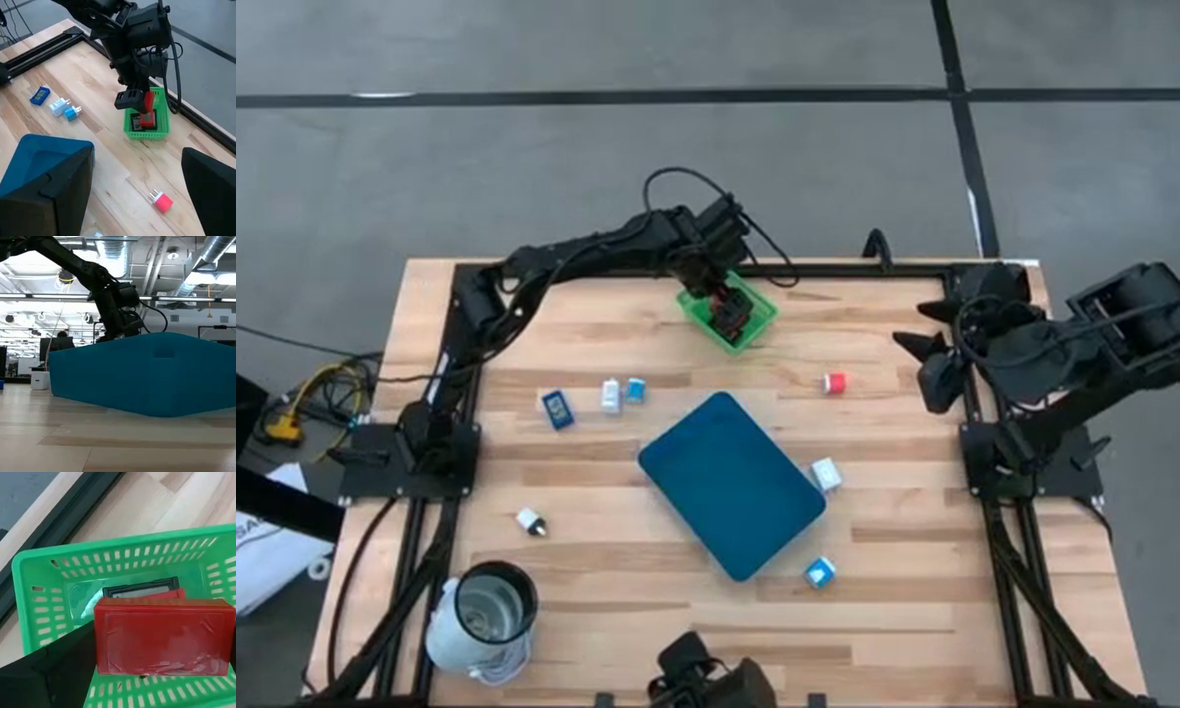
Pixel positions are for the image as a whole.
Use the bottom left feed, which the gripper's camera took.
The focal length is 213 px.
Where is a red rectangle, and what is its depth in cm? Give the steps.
Location: (163, 635)
Edge pixels: (96, 635), (232, 637)
Apparent size = √((232 - 96)² + (637 - 635)²) = 136 px
Real size ≈ 6.1 cm
Distance from the camera = focal length × real size / apparent size = 213 × 6.1 / 136 = 9.6 cm
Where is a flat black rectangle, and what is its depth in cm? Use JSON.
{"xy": [140, 591], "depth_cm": 17.3}
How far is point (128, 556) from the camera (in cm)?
14.9
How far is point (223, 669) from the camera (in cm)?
9.7
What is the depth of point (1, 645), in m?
0.170
